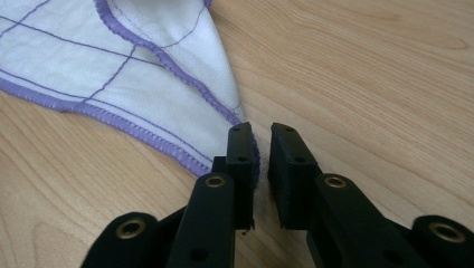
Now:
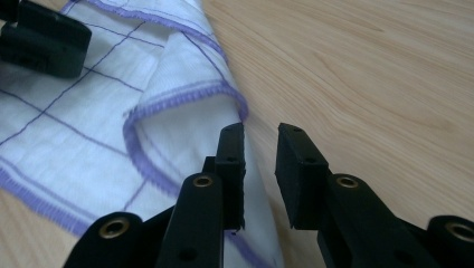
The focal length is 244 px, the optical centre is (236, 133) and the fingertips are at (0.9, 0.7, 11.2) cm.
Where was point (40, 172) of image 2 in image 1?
[19, 66]
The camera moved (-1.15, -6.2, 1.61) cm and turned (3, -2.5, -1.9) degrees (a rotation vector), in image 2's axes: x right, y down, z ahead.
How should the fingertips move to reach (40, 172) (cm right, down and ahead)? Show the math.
In image 1: (19, 66)
Lens distortion: small
With the camera's turn undone = (19, 66) rotated by (-3, 2.5, 1.9) degrees = (42, 75)
Parallax in y = 75 − 172 = -97 px
Pixels from centre = 75 − 133 = -58 px
Depth = (focal length × move down − pixels from centre × move ahead) / parallax = (244 × (-6.2) − (-58) × 1.61) / (-97) = (-1512.8 − (-93.38)) / (-97) = -1419.42 / (-97) = 14.6 cm
Right of the camera ≈ -11.9 cm
Down from the camera ≈ 2.4 cm
From the fingertips = (right, down, depth) − fingertips = (-11.9, 2.4, 14.6) − (0.9, 0.7, 11.2) = (-12.8, 1.7, 3.4) cm
Between the fingers? no
